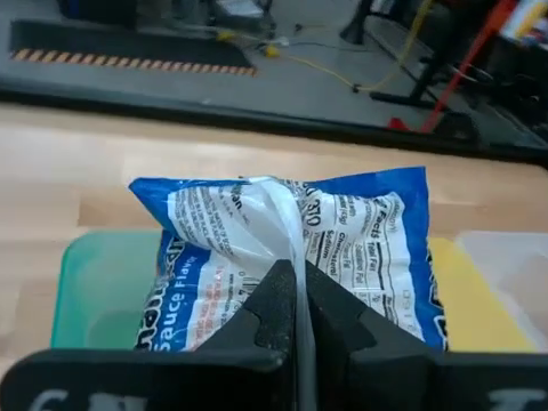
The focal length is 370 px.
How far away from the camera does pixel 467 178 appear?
1.701ft

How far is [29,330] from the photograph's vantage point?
20.7cm

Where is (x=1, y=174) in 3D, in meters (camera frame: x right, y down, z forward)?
(-0.214, -0.025, 0.278)

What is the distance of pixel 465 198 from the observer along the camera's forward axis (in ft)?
1.585

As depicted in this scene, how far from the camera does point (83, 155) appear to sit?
0.320m

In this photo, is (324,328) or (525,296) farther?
(525,296)

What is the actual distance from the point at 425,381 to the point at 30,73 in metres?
2.184

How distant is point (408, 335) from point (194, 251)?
7.8 centimetres

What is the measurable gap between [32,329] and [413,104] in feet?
10.436

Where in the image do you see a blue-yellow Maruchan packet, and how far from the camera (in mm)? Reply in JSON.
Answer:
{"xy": [283, 251], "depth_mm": 115}

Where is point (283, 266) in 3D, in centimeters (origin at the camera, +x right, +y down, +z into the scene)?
(0.2, 1.7, 10.0)

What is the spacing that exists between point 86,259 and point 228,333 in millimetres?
152

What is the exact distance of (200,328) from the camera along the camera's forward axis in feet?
0.360

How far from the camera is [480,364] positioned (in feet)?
0.117

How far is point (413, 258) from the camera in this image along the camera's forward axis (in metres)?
0.132

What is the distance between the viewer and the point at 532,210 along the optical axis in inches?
20.16

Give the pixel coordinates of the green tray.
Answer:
(93, 284)

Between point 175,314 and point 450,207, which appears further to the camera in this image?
point 450,207

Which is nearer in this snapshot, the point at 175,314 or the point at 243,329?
the point at 243,329
